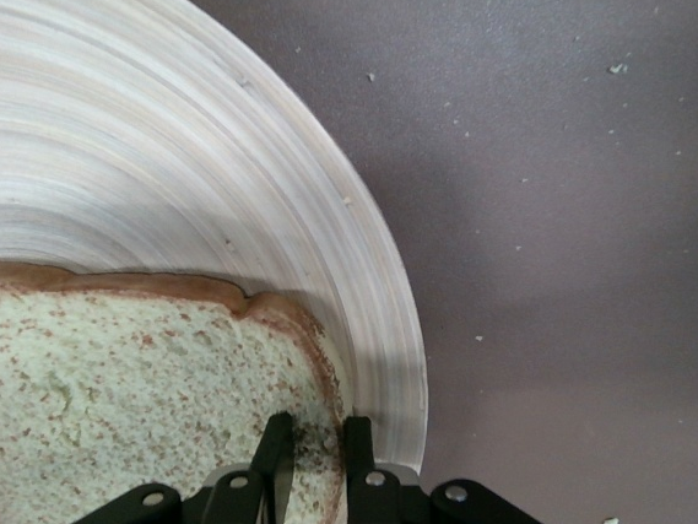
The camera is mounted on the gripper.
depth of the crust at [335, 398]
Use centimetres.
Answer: 15.0cm
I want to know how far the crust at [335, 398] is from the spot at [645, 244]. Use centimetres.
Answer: 12.6cm
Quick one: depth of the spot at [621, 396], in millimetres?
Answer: 190mm
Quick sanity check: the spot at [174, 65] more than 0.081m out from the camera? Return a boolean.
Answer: true
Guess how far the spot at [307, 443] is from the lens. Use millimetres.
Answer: 154mm
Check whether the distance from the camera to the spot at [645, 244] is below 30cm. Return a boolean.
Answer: true
